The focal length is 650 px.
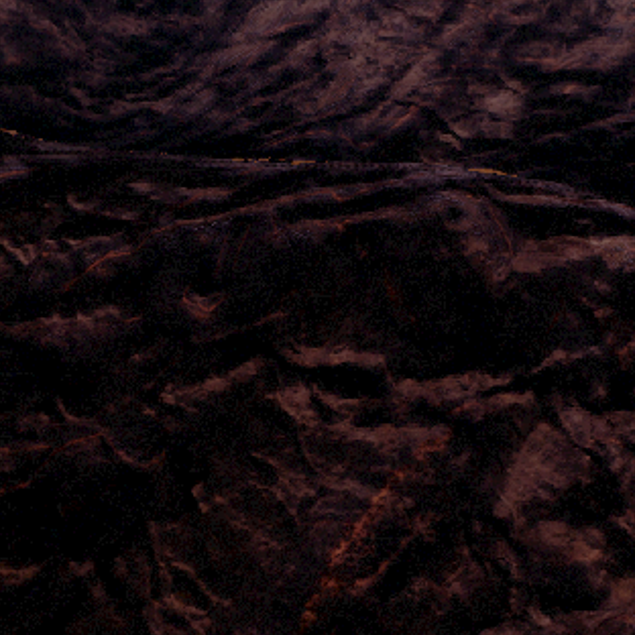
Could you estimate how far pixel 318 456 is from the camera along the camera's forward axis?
7.96 feet

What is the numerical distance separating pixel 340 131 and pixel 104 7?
4.18m

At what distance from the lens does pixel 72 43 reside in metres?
7.81

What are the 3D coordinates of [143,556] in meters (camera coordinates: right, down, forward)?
(-0.58, 0.79, 2.01)

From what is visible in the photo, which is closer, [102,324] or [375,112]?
[102,324]

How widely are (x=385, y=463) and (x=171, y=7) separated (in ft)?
25.6

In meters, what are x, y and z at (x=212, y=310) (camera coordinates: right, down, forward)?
(-0.48, -0.02, 2.90)

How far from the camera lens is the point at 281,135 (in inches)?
247

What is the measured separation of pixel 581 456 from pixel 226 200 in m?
2.09

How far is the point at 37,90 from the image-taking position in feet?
23.3

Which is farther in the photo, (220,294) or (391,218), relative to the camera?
(391,218)

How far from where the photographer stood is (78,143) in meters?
6.60

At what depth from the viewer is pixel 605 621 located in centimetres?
209

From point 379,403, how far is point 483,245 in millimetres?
958

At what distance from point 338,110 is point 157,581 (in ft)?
17.3

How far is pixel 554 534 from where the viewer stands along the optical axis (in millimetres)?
2308

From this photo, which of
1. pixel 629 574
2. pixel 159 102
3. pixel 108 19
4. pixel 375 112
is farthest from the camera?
pixel 108 19

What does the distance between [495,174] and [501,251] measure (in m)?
0.90

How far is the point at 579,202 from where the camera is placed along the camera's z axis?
11.8 feet

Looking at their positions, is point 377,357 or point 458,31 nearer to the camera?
point 377,357

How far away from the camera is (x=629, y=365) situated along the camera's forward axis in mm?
2866

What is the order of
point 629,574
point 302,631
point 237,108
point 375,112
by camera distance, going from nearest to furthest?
point 302,631 < point 629,574 < point 375,112 < point 237,108

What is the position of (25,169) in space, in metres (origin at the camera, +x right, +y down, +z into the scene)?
(-1.74, -0.87, 3.77)
